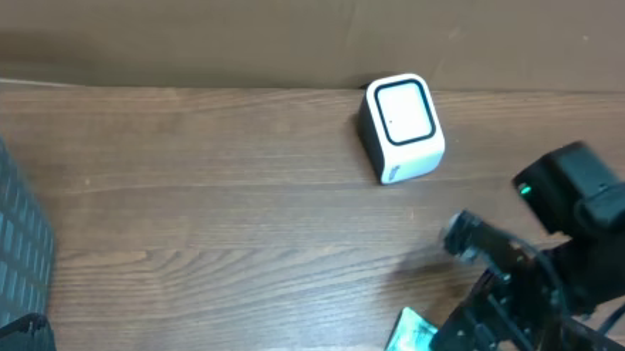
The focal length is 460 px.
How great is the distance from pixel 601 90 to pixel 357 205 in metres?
0.481

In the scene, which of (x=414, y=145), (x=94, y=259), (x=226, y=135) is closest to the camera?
(x=94, y=259)

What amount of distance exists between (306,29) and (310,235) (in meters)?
0.272

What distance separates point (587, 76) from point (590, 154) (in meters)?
0.429

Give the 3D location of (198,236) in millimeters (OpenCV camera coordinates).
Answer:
(-145, 77, 578)

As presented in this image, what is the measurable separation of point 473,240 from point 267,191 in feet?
0.902

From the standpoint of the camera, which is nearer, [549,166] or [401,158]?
[549,166]

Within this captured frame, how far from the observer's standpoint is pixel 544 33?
2.137ft

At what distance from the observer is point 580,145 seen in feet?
1.293

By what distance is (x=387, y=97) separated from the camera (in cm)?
61.1

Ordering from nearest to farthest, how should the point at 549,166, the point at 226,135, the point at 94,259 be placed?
the point at 549,166 < the point at 94,259 < the point at 226,135

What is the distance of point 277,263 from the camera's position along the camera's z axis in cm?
57.4

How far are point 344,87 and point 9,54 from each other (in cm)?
48.3

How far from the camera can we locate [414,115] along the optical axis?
24.21 inches

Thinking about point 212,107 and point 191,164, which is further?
point 212,107

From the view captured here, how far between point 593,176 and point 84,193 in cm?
56.2

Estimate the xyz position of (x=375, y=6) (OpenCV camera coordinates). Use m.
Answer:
(0.080, -0.214, 0.589)

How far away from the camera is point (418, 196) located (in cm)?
64.4

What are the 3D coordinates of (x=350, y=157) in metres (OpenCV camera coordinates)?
(0.053, -0.026, 0.661)

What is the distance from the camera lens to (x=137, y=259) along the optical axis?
0.554 metres

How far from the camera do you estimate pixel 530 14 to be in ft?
2.033

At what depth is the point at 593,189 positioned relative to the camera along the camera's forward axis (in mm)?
375

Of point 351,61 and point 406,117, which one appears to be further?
point 351,61
